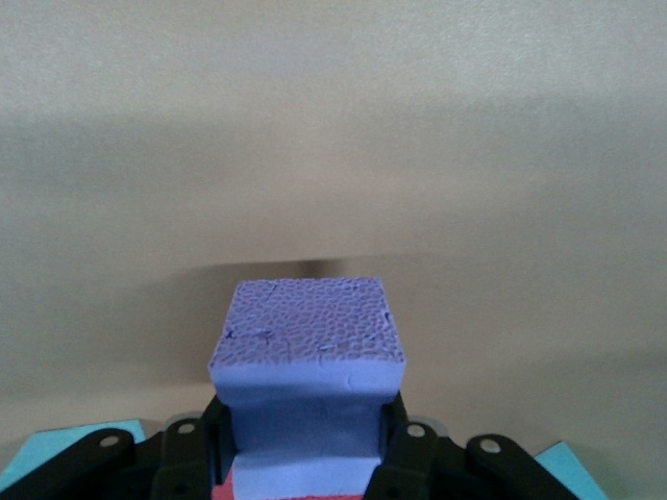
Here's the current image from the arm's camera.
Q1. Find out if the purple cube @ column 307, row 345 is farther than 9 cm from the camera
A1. yes

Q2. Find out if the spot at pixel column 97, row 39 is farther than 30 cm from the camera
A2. no

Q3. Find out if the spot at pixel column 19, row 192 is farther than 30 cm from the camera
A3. no

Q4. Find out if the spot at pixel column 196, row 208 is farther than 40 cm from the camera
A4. no

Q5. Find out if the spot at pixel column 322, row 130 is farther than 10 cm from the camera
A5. yes

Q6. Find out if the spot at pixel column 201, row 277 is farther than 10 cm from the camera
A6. yes

